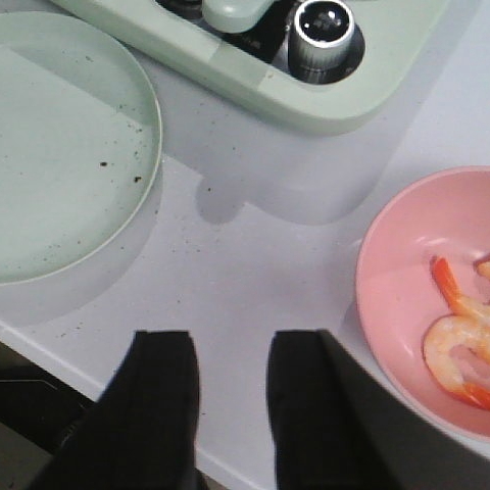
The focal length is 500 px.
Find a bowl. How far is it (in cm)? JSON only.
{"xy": [461, 214], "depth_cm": 28.5}
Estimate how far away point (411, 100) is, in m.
0.340
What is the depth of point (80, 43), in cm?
34.1
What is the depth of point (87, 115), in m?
0.332
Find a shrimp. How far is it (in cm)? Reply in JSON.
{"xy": [452, 331], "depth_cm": 28.2}
